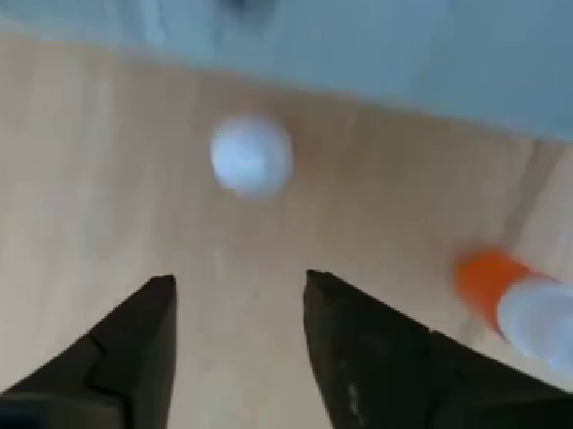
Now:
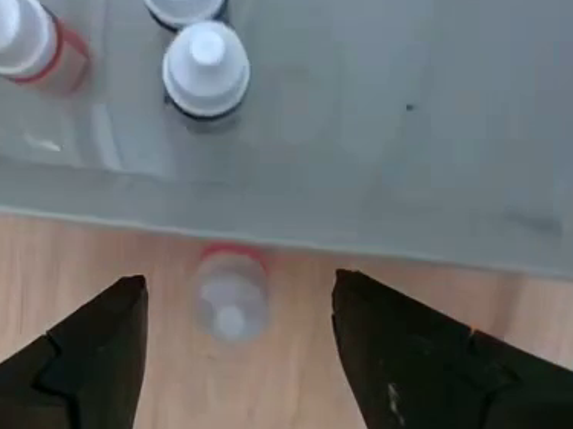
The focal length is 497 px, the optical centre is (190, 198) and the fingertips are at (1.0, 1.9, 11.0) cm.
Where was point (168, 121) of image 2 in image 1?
out of view
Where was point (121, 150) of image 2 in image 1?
[164, 20]
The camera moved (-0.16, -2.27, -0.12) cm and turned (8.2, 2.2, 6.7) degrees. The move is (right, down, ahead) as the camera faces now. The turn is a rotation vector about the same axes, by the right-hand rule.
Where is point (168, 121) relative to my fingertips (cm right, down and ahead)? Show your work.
Match in image 1: out of view, so can't triangulate
Depth by eye ≈ 13.1 cm
Right of the camera = (x − centre x) × depth / focal length = (168 − 190) × 13.1 / 497 = -0.6 cm
Down from the camera = (y − centre y) × depth / focal length = (121 − 198) × 13.1 / 497 = -2.0 cm
From the fingertips = (right, down, depth) − fingertips = (-0.6, -2.0, 13.1) − (1.0, 1.9, 11.0) = (-1.6, -3.9, 2.1) cm
Would the fingertips close on that exact spot? no
